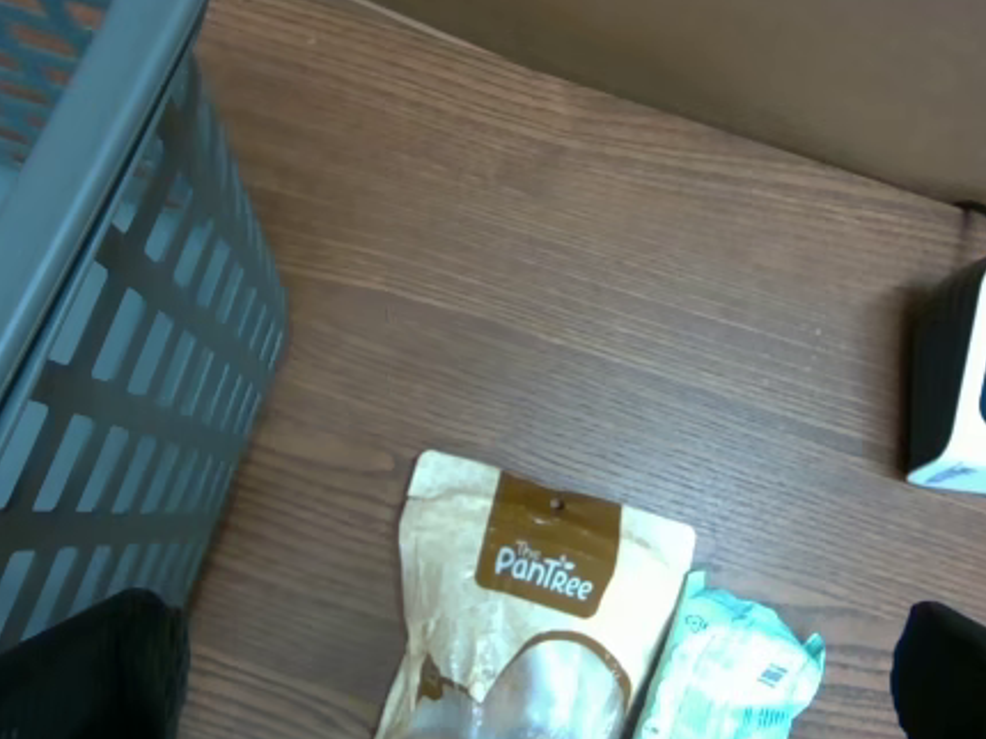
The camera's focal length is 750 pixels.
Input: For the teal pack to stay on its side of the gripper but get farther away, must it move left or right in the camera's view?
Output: right
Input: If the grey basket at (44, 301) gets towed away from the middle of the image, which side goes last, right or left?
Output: right
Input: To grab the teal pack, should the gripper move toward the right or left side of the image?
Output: right
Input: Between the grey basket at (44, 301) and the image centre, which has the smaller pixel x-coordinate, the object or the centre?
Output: the object
